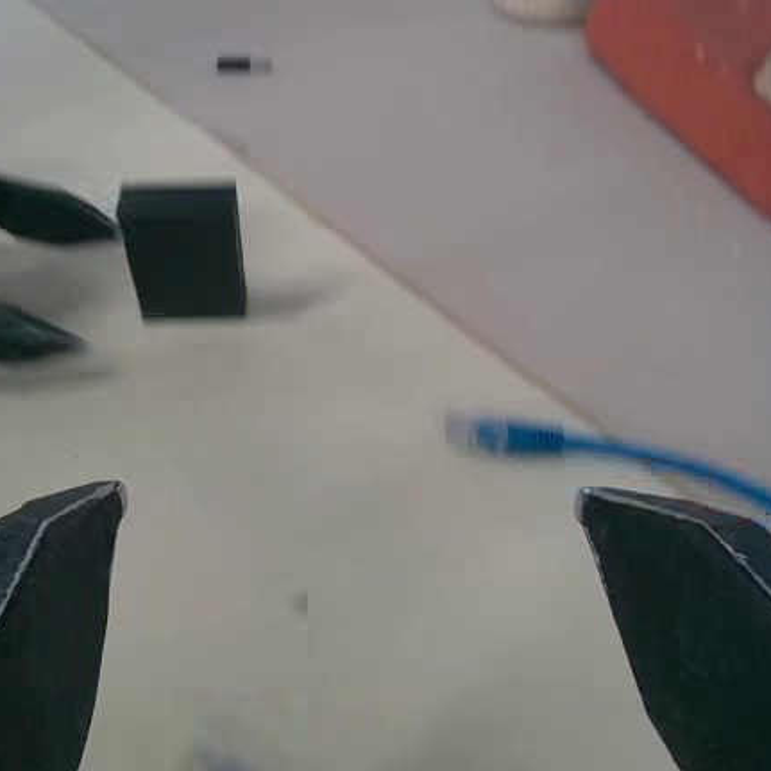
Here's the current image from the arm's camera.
A grasp on the box requires a jaw opening of about 43 mm.
